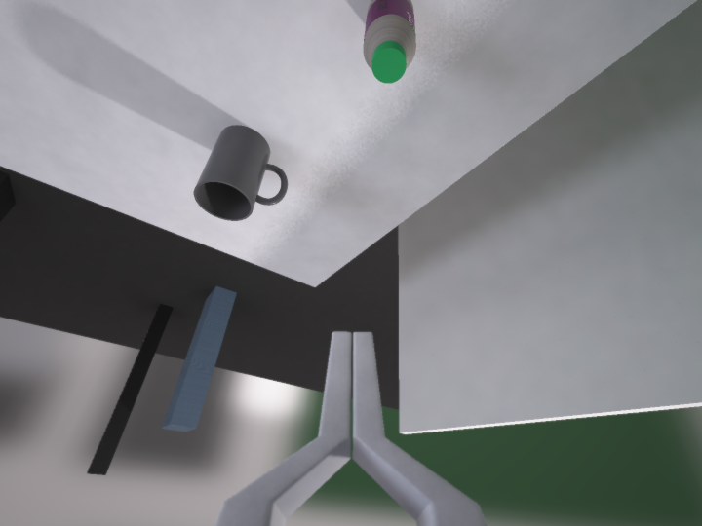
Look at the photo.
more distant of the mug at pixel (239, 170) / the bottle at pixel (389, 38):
The mug
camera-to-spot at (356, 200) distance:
58 centimetres
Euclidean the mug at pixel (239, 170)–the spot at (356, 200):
21 centimetres
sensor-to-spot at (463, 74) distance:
39 centimetres
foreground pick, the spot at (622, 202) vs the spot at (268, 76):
The spot at (268, 76)
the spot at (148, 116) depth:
47 centimetres
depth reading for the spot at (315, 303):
262 centimetres
